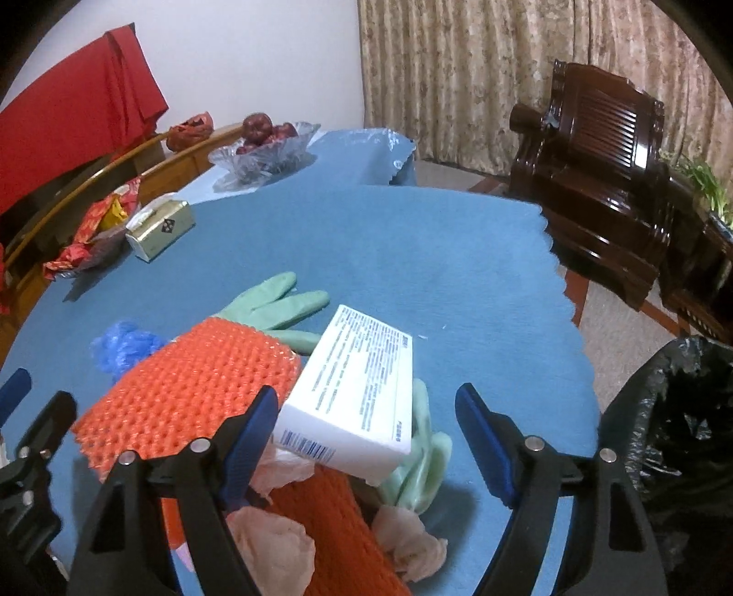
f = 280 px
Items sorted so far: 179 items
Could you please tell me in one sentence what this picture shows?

The picture shows a gripper over a blue-covered table scattered with household items, including a white printed box, green gloves and orange textured cloths, in a room with a dark wooden chair.

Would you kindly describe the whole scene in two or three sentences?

A table with a blue covering holds a white box with printed text, pale green gloves, orange textured cloths, crumpled tissues and a glass bowl of dark red fruit. Black gripper fingers reach in from the bottom of the view. Behind the table are a dark wooden chair, patterned curtains and a plant, with a black plastic bag to the right.

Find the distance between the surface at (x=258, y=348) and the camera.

0.165 m.

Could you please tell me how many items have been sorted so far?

179 items

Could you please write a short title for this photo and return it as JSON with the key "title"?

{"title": "Robot Gripper Above a Cluttered Blue Table"}

